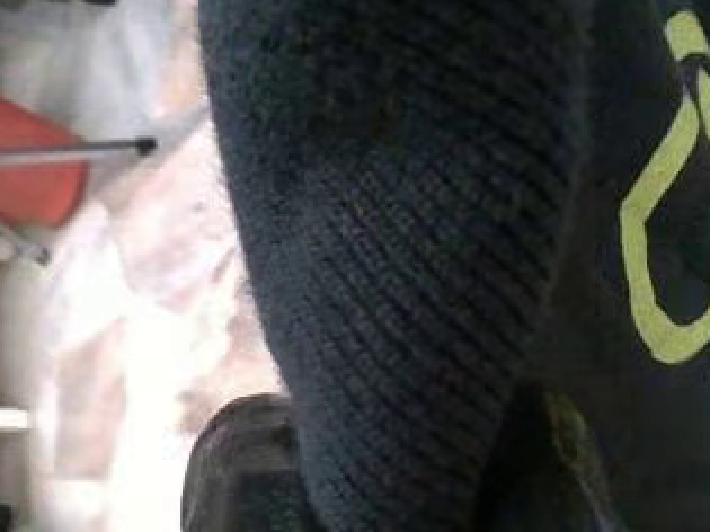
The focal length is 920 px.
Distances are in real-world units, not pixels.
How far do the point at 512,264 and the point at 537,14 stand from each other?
16 millimetres

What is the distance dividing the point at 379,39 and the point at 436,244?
0.51 inches

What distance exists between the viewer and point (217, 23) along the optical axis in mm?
60

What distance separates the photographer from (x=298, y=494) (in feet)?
0.213

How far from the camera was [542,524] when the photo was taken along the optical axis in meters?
0.060

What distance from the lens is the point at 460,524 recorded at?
0.204 feet

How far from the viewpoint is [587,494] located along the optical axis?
2.49 inches

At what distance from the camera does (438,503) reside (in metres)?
0.061

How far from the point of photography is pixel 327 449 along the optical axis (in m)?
0.062

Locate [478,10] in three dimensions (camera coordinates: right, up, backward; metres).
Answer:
(0.008, 0.015, -0.057)

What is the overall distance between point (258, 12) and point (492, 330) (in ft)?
0.082

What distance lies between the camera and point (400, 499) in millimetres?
61

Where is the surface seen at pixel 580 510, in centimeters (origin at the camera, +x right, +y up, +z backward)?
(1.6, -1.7, -6.1)

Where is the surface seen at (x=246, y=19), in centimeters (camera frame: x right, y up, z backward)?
(-0.7, 1.5, -5.8)

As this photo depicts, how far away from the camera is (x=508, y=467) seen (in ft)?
0.217
